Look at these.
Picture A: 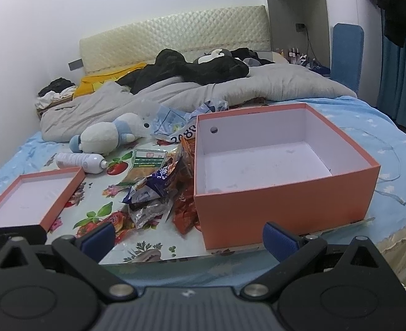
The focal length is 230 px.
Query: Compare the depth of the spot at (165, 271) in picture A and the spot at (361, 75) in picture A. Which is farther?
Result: Of the spot at (165, 271) in picture A and the spot at (361, 75) in picture A, the camera is farther from the spot at (361, 75) in picture A.
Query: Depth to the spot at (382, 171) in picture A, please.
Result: The spot at (382, 171) in picture A lies at roughly 451 mm from the camera.
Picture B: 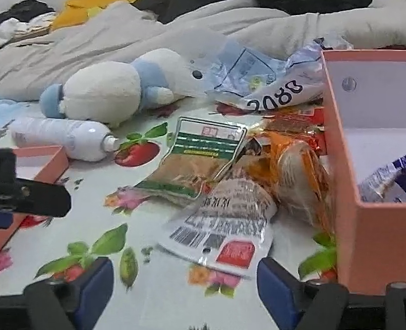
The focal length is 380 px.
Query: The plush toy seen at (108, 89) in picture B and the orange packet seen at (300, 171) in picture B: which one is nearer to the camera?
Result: Measured from the camera, the closer of the plush toy seen at (108, 89) in picture B and the orange packet seen at (300, 171) in picture B is the orange packet.
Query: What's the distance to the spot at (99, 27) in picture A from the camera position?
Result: The photo places the spot at (99, 27) in picture A at a depth of 1804 mm.
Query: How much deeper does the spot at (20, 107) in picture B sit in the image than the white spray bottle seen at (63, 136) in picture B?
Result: The spot at (20, 107) in picture B is more remote from the camera than the white spray bottle seen at (63, 136) in picture B by 300 mm.
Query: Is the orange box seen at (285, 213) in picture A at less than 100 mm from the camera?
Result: no
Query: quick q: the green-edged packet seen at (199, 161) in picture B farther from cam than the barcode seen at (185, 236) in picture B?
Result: yes
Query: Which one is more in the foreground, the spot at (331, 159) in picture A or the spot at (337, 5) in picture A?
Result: Comparing the spot at (331, 159) in picture A with the spot at (337, 5) in picture A, the nearer to the camera is the spot at (331, 159) in picture A.
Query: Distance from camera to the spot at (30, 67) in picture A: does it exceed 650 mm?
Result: yes
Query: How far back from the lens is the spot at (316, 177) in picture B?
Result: The spot at (316, 177) in picture B appears at a camera distance of 325 mm.
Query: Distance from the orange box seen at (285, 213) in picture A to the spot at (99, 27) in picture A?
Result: Measured in 3D, the distance from the spot at (99, 27) in picture A to the orange box seen at (285, 213) in picture A is 2333 mm.
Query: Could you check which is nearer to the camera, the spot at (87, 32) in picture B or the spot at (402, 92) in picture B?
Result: Comparing the spot at (87, 32) in picture B and the spot at (402, 92) in picture B, the smaller distance from the camera belongs to the spot at (402, 92) in picture B.
